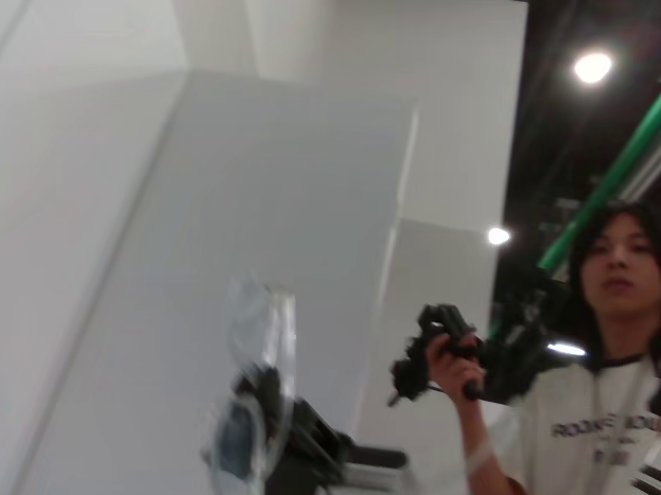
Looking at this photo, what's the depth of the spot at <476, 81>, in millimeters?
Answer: The camera is 2447 millimeters from the spot at <476, 81>.
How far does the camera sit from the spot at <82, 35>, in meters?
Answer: Roughly 0.755 meters.
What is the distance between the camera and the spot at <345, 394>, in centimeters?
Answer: It's about 84.2 centimeters away.
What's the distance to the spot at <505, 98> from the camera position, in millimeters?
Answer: About 2407 millimeters from the camera.
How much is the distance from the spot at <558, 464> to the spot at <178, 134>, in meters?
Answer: Around 0.810 meters.
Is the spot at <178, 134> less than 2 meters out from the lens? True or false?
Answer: true
